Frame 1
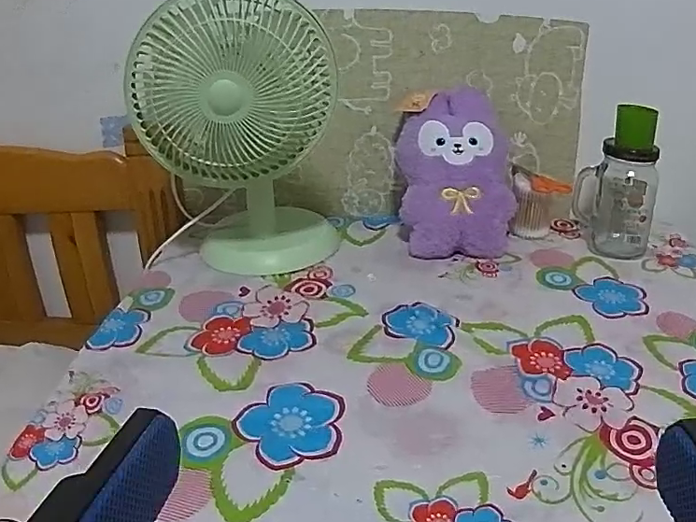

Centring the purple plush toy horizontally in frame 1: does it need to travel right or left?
left
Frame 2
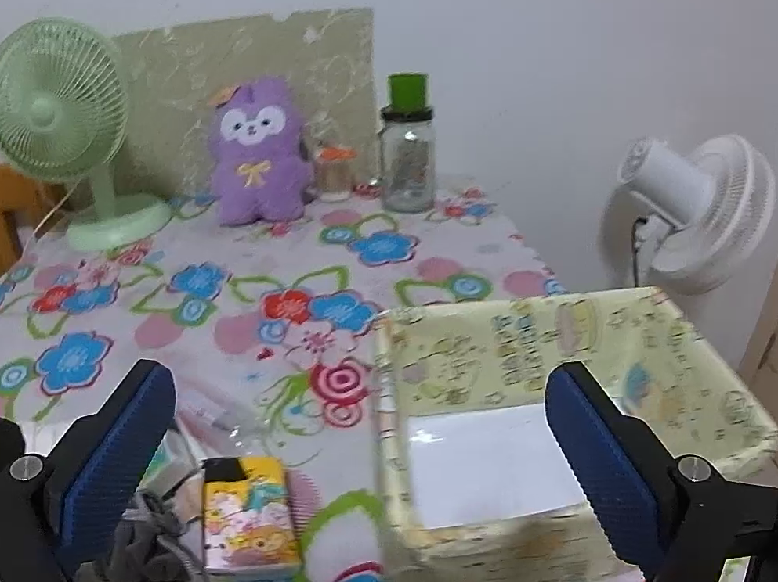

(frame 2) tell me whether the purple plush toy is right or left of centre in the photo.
left
